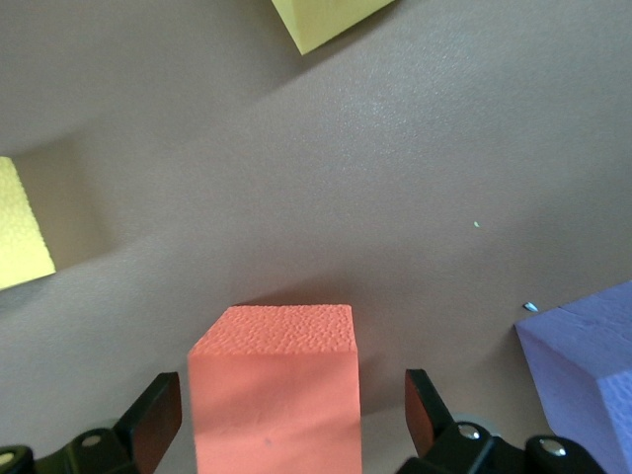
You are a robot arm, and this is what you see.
If I tell a helper to swap the orange block seen at [275, 389] with the yellow block seen at [25, 257], in which direction would they carry the yellow block seen at [25, 257] across the image, right or left? Answer: right
Which way should the wrist shift in the image, right or left, to go from hovering above the orange block seen at [275, 389] to hovering above the yellow block seen at [25, 257]? Answer: left
